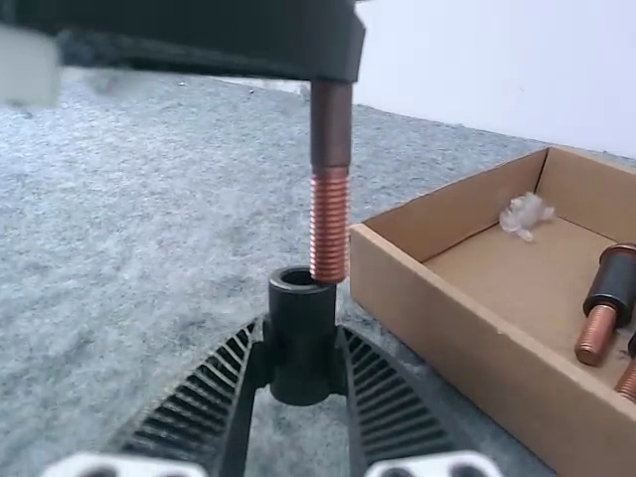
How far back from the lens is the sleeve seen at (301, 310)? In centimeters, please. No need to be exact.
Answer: 11 centimeters
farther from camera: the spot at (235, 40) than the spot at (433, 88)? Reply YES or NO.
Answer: NO
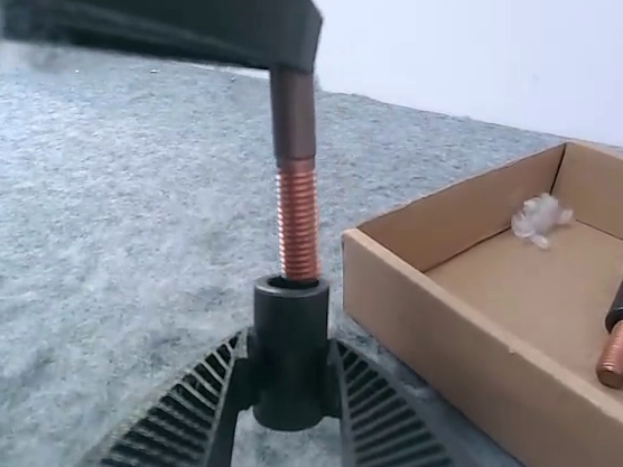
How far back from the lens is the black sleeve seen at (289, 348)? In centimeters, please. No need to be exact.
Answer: 11 centimeters
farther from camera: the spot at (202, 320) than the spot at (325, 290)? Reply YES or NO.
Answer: YES
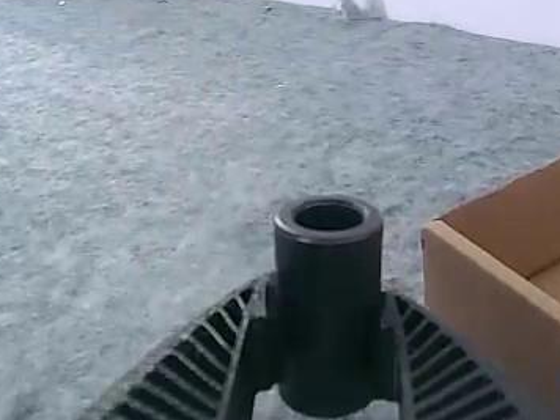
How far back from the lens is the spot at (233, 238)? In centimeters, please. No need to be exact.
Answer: 26 centimeters
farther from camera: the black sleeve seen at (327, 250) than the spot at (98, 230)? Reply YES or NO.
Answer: NO
